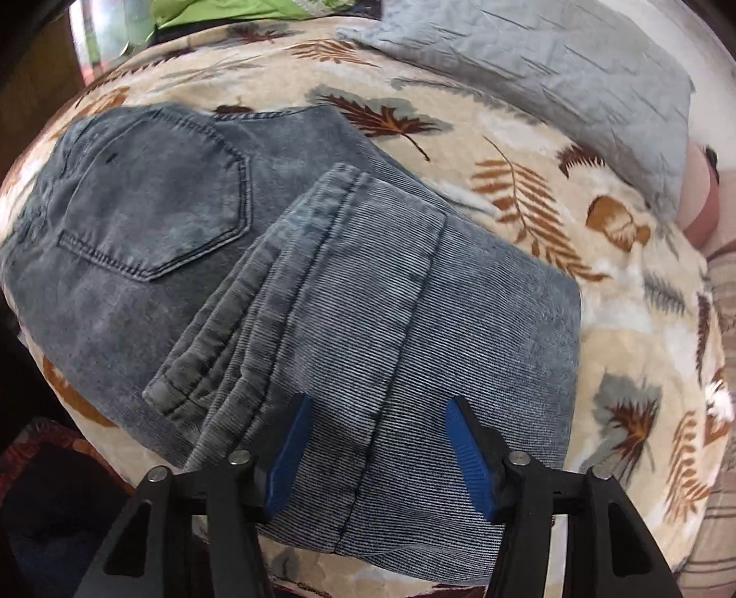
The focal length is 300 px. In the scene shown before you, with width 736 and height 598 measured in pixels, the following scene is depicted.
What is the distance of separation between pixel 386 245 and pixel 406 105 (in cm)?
23.2

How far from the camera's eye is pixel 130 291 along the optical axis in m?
0.112

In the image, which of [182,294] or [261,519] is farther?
[182,294]

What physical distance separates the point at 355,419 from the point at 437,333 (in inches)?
2.02

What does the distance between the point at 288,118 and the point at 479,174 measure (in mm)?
168

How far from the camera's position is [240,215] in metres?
0.146

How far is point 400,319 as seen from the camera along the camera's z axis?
0.128m

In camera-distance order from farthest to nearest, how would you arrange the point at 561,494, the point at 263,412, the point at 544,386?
1. the point at 544,386
2. the point at 263,412
3. the point at 561,494

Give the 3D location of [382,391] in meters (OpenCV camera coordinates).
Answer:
(0.006, 0.037, 0.115)

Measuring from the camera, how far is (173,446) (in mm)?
95

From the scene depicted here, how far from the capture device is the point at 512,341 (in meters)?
0.132

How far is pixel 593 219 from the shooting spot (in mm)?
257

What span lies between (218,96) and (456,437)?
1.153 feet

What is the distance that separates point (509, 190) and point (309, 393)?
242mm

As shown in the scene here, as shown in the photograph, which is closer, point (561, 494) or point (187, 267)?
point (561, 494)

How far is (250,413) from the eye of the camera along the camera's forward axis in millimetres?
104

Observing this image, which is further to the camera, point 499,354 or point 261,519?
point 499,354

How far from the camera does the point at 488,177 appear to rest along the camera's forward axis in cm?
23.8

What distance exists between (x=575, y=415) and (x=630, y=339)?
8.0 cm

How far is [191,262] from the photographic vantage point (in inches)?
5.01

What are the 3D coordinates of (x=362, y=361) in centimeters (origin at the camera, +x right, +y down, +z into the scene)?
(-0.2, 2.6, 12.0)

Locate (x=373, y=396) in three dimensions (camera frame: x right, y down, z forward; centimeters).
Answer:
(0.2, 3.9, 11.4)

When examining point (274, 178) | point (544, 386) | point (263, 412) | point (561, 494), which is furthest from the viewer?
point (274, 178)
